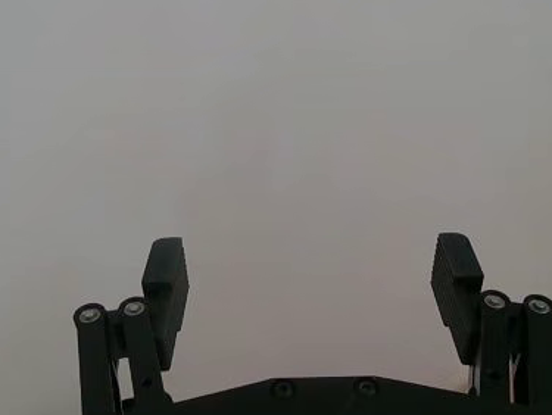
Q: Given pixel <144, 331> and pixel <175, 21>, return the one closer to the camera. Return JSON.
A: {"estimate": "pixel <144, 331>"}
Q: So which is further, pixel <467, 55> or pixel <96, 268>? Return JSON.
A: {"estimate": "pixel <467, 55>"}
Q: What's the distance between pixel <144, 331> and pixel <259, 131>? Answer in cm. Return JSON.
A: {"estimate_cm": 25.8}
